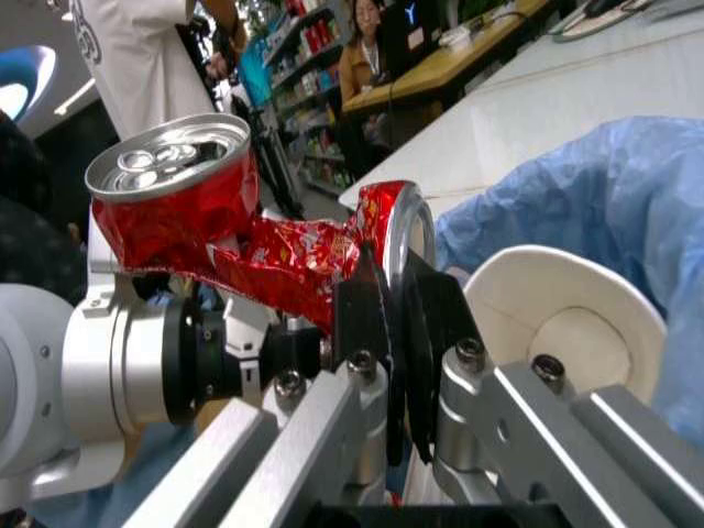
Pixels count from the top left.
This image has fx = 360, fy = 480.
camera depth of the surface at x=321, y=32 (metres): 2.76
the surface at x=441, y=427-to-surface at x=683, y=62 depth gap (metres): 0.37
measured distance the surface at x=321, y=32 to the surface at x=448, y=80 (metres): 1.76
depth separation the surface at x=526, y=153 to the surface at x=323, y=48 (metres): 2.27
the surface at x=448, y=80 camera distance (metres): 1.33
